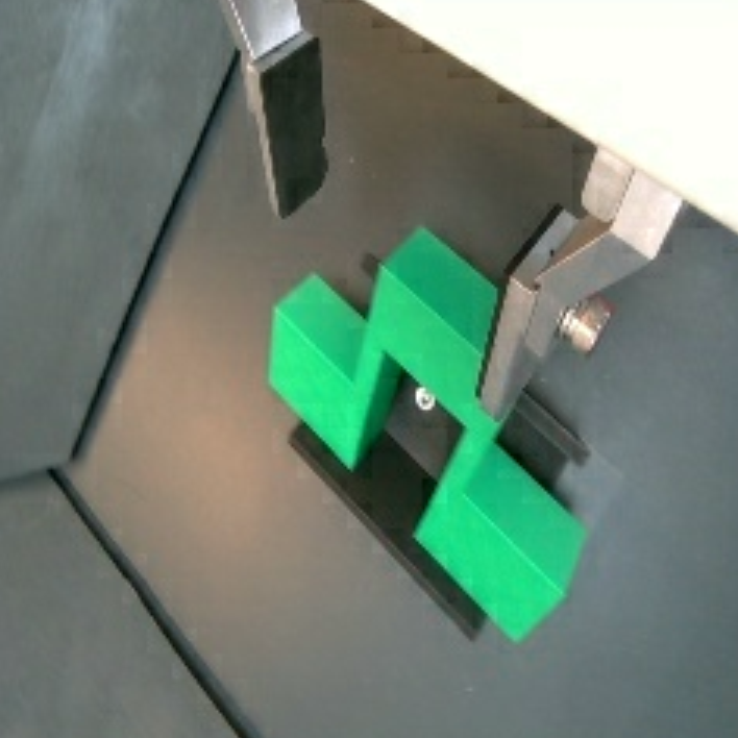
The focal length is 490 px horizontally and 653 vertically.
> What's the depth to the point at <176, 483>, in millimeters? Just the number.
327
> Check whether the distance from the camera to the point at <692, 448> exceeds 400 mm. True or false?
False
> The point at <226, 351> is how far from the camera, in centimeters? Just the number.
31.5
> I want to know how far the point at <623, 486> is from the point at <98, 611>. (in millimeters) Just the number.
327
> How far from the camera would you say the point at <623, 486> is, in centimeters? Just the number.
24.1
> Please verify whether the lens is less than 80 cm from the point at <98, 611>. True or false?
True
